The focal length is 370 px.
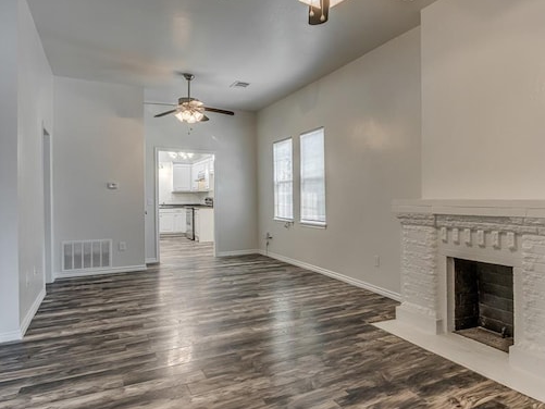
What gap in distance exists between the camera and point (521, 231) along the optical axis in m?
2.40

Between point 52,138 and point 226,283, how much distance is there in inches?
129

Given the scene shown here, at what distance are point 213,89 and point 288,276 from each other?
319cm

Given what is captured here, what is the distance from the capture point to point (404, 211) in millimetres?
3338

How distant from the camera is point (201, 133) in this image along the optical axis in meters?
7.26

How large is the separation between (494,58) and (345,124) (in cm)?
229

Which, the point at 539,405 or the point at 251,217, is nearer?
the point at 539,405

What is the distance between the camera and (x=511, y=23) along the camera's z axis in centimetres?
258

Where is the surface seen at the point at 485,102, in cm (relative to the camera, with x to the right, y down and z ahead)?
(166, -79, 279)

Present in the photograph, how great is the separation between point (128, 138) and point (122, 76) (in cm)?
98

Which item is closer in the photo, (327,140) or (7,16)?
(7,16)

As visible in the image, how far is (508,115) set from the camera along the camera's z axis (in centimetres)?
262

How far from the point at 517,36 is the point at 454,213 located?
1.35 m

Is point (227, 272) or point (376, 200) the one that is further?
point (227, 272)

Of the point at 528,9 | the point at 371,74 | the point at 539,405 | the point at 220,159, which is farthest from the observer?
the point at 220,159

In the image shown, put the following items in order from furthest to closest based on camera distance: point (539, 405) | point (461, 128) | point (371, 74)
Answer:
1. point (371, 74)
2. point (461, 128)
3. point (539, 405)

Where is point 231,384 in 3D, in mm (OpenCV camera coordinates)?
(-251, 1112, 2307)

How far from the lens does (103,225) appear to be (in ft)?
19.3

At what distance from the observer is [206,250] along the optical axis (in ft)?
27.3

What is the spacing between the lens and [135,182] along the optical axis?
6064mm

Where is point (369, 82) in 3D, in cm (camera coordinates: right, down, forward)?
(118, -148, 441)

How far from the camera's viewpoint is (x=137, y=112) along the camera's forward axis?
6.07 meters

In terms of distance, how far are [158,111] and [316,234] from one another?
370 cm
